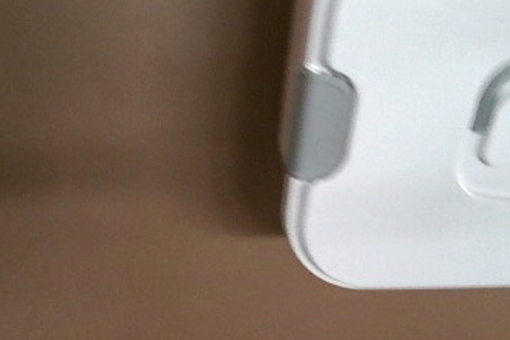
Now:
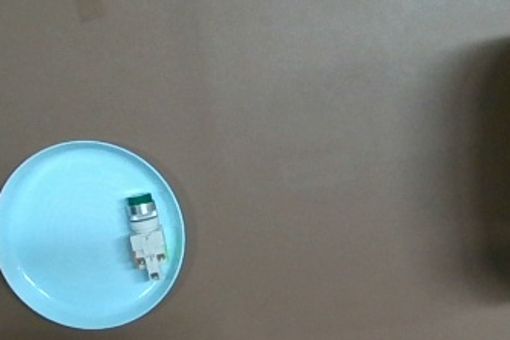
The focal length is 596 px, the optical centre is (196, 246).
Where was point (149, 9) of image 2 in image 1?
out of view
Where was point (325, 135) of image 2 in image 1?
[61, 13]
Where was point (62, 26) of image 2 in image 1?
out of view
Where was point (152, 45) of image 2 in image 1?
out of view
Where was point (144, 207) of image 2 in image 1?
out of view
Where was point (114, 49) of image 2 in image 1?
out of view
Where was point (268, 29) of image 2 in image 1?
out of view
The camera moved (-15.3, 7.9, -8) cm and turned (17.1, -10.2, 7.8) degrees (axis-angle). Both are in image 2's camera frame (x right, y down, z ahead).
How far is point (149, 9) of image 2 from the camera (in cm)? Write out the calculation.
Match in image 1: out of view, so can't triangulate
Estimated depth ≈ 53.6 cm
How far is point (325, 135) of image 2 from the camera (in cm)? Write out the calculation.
Match in image 1: (61, 13)
Lens distortion: small
Corrected for the turn = (61, 13) rotated by (-17.1, 10.2, -7.8) degrees = (159, 216)
Disparity in x = 159 - 325 = -166 px
Pixels from centre = 159 - 196 = -37 px
Depth = (focal length × move right - pixels from centre × move ahead) / disparity = (596 × (-15.3) - (-37) × (-8)) / (-166) = (-9118.8 - 296) / (-166) = -9414.8 / (-166) = 56.7 cm
